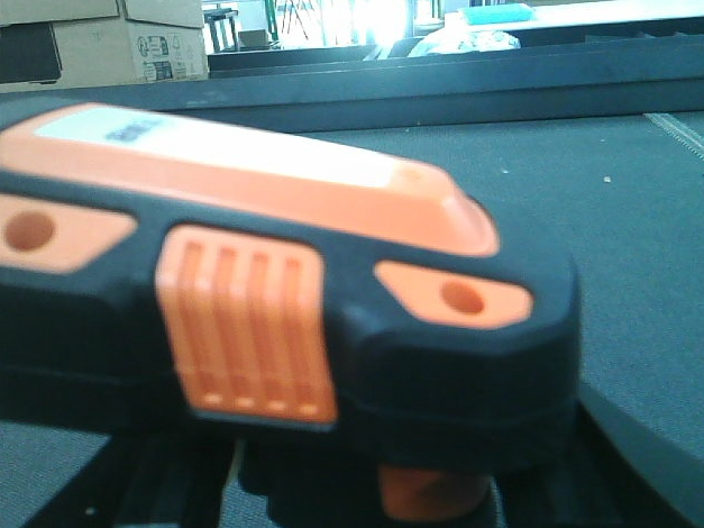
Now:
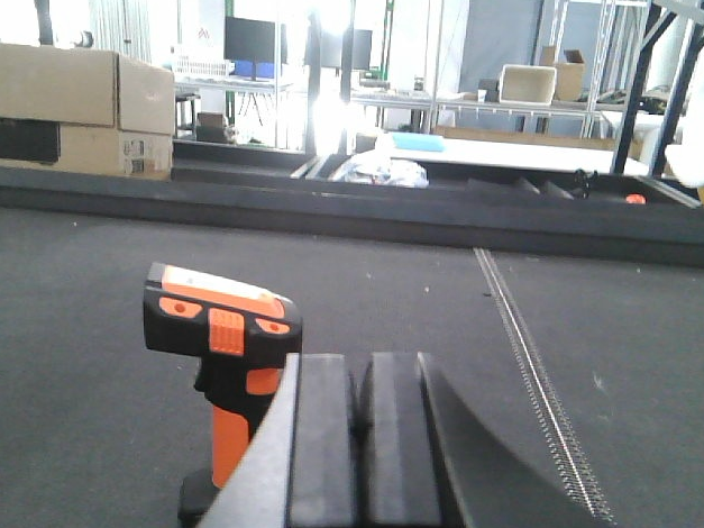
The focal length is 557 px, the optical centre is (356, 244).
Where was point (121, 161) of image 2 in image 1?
[139, 64]
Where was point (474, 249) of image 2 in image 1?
[646, 116]
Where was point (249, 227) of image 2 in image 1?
[317, 130]
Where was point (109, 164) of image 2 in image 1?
[125, 71]
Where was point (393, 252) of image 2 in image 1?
[527, 135]
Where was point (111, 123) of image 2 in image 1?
[116, 12]
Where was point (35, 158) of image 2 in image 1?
[33, 78]
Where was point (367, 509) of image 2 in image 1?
out of view
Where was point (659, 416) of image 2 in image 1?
out of view
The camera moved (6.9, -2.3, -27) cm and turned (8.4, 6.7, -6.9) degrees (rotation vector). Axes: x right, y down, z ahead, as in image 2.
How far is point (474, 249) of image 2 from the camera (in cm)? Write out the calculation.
In image 1: (646, 116)
Lens distortion: small
Without the rotation = (646, 116) rotated by (-8.4, -6.7, 6.9) degrees = (571, 233)
Disparity in x = 571 − 474 = 97 px
Pixels from centre = 571 − 356 = 215 px
Depth = (focal length × move right − pixels from centre × move ahead) ÷ disparity = (557 × 6.9 − 215 × (-27)) ÷ 97 = (3843.3 − (-5805)) ÷ 97 = 9648.3 ÷ 97 = 99.5 cm
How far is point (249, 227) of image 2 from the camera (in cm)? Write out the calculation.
In image 1: (317, 130)
Lens distortion: small
Without the rotation = (317, 130) rotated by (-8.4, -6.7, 6.9) degrees = (261, 204)
Disparity in y = 204 − 227 = -23 px
Pixels from centre = 204 − 244 = -40 px
Depth = (focal length × move down − pixels from centre × move ahead) ÷ disparity = (557 × (-2.3) − (-40) × (-27)) ÷ (-23) = (-1281.1 − 1080) ÷ (-23) = -2361.1 ÷ (-23) = 102.7 cm
